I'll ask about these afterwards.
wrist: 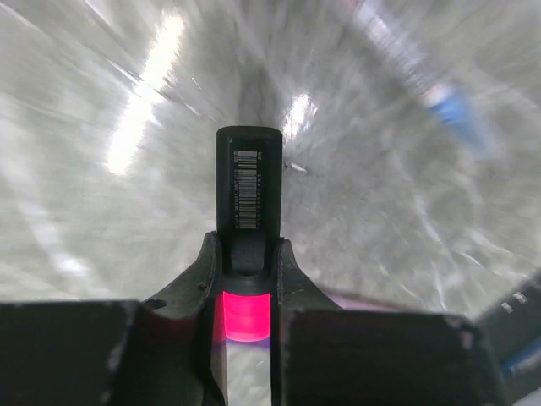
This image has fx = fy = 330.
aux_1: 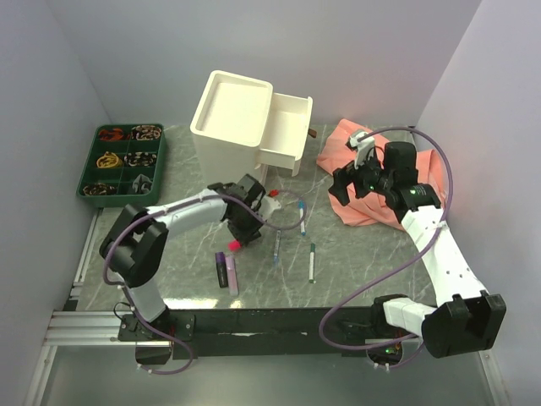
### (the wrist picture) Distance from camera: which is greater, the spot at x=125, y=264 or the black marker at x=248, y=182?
My answer is the spot at x=125, y=264.

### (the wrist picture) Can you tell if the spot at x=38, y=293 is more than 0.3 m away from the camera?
No

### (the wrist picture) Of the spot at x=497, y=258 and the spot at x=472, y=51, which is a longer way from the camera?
The spot at x=497, y=258 is the more distant one.

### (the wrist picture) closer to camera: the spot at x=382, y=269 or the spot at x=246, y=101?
The nearer one is the spot at x=246, y=101.

